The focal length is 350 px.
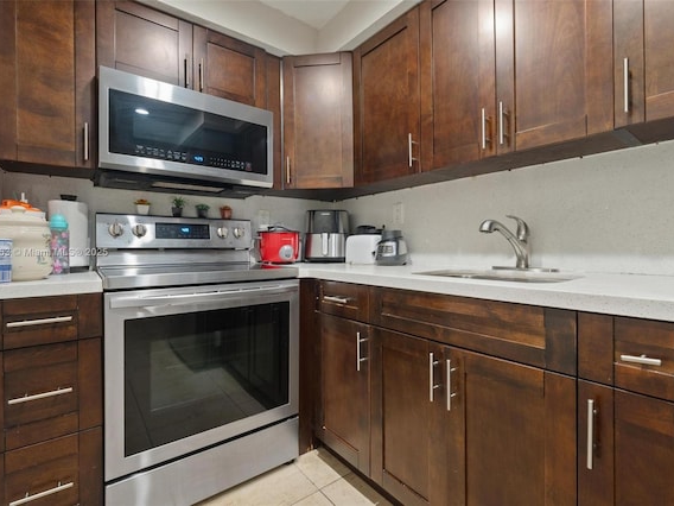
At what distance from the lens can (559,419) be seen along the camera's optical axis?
87cm

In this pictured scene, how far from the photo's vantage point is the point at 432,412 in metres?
1.17

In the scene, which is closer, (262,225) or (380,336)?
(380,336)

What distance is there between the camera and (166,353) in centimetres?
134

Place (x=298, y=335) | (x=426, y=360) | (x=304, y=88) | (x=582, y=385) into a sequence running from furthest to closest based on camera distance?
(x=304, y=88), (x=298, y=335), (x=426, y=360), (x=582, y=385)

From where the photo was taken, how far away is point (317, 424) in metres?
1.70

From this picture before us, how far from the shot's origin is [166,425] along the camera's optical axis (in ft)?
4.40

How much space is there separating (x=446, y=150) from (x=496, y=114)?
23 cm

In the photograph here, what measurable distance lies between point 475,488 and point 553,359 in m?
0.49

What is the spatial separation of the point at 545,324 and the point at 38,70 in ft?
6.52

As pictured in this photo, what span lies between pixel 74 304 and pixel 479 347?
130cm

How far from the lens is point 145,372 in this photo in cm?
129

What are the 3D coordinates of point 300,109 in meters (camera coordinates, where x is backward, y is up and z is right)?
(-2.02, 0.82, -0.21)

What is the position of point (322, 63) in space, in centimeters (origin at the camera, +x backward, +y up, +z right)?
(-201, 108, -9)

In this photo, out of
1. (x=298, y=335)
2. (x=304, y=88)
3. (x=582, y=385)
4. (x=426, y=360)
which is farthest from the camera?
(x=304, y=88)

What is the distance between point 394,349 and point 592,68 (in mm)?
1114

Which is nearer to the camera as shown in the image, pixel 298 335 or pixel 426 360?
pixel 426 360

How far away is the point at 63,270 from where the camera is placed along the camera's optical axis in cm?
146

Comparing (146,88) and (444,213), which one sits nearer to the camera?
(146,88)

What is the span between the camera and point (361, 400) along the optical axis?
1.46 meters

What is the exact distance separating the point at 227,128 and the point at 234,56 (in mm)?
421

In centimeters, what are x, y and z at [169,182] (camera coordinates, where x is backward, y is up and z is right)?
(-172, 35, -82)

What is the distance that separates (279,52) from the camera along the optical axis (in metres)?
2.01
